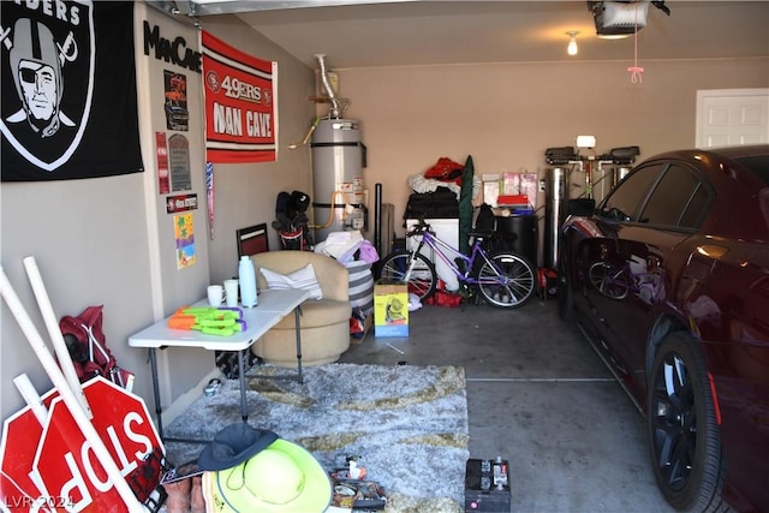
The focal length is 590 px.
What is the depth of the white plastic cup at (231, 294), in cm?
321.9
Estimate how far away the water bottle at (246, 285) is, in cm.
313.5
